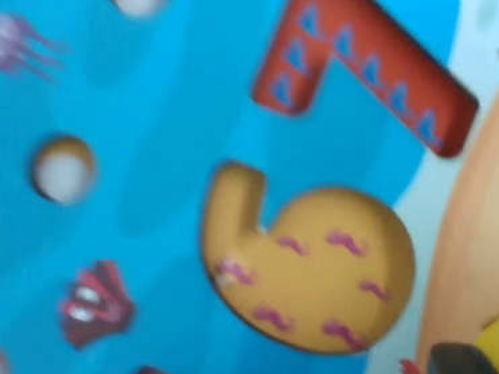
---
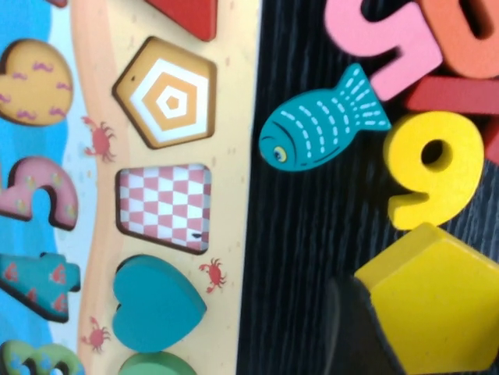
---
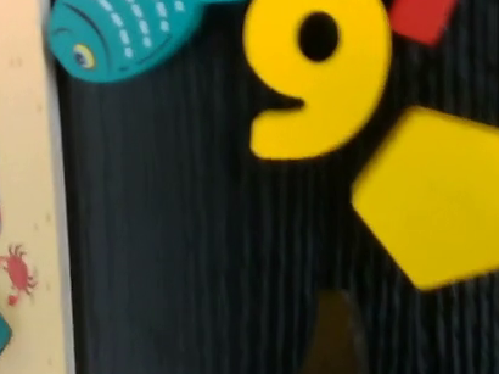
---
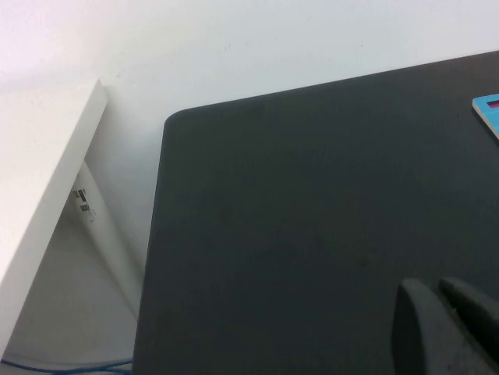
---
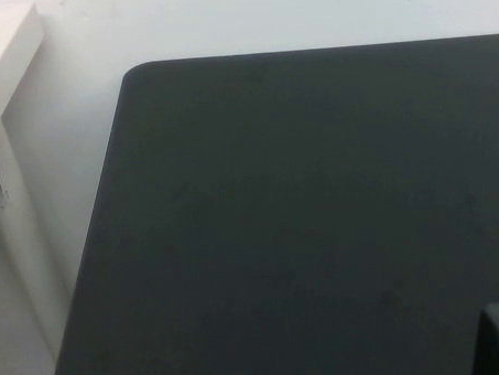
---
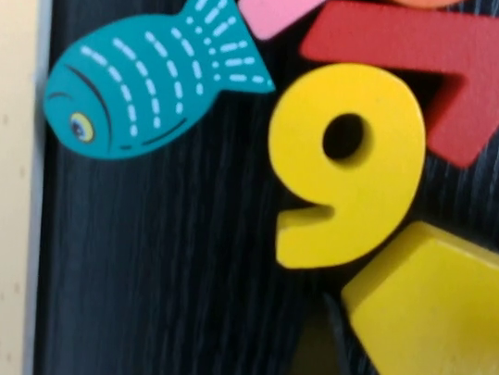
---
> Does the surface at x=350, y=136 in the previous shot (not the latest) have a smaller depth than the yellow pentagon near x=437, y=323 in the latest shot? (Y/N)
N
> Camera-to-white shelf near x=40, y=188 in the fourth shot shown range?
415 millimetres
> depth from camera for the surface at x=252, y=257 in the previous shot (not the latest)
405 millimetres
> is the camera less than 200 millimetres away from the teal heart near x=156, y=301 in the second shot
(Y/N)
Y
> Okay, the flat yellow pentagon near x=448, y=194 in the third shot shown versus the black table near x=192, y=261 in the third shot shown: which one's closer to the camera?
The flat yellow pentagon
